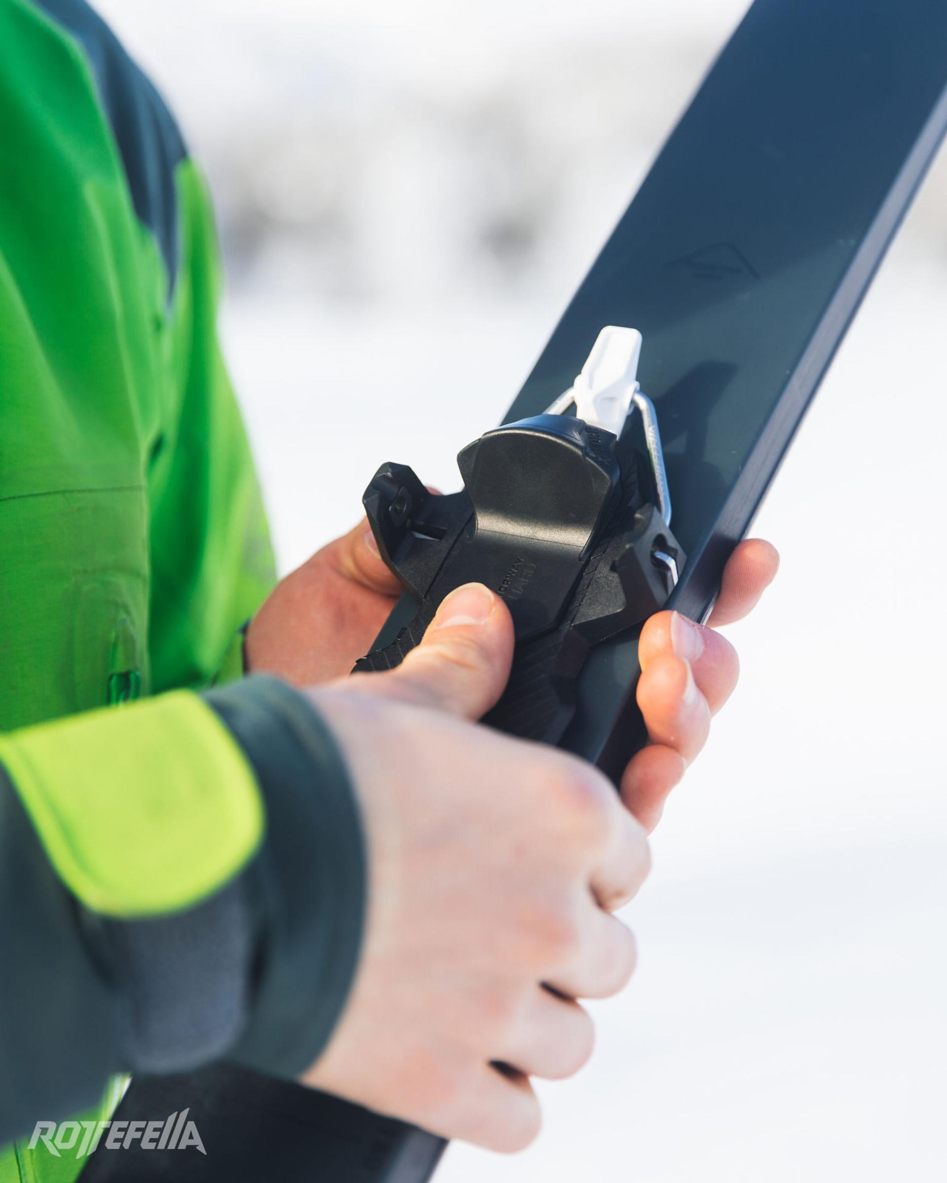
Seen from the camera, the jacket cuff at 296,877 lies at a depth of 0.367 m.
